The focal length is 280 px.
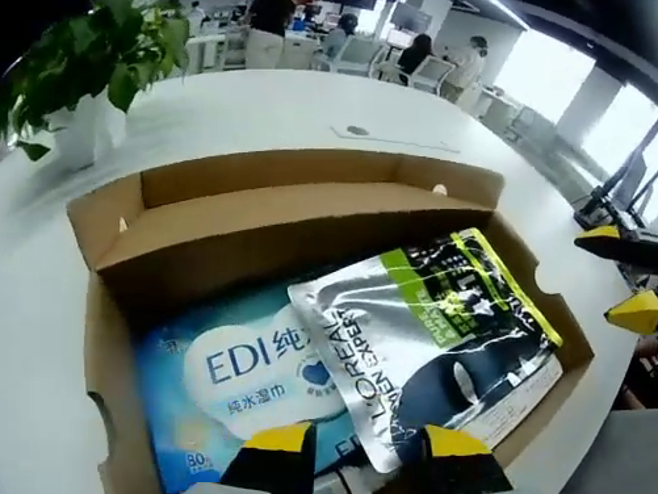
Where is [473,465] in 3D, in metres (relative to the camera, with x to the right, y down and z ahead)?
(0.046, 0.070, 0.060)

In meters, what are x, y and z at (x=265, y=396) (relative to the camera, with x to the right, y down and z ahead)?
(-0.035, 0.075, 0.127)

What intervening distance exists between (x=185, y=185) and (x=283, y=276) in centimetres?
15.6

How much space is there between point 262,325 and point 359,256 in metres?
0.077

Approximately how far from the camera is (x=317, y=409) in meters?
0.124

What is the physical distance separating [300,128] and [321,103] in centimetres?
17.7

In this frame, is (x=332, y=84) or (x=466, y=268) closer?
(x=466, y=268)

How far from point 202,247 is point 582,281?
0.564 m

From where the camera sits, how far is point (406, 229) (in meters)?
0.188

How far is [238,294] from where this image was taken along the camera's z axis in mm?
166

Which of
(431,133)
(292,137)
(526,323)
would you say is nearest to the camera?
(526,323)

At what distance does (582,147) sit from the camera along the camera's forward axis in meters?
2.649

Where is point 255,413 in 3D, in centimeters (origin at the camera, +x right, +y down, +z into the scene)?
(-4.1, 8.2, 12.0)

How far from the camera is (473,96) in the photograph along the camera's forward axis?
3.167 meters

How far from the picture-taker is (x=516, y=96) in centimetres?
338.3

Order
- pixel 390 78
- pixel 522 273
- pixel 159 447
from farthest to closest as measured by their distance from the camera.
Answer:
pixel 390 78
pixel 522 273
pixel 159 447

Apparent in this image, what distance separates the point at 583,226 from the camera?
536 mm

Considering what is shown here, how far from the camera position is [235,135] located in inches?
15.74

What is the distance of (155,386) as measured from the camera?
118 millimetres

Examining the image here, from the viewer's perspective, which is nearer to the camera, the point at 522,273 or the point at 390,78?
the point at 522,273

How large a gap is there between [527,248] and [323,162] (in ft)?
0.722

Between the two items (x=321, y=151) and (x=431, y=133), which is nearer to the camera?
(x=321, y=151)

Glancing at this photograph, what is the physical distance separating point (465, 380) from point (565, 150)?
178.37 inches
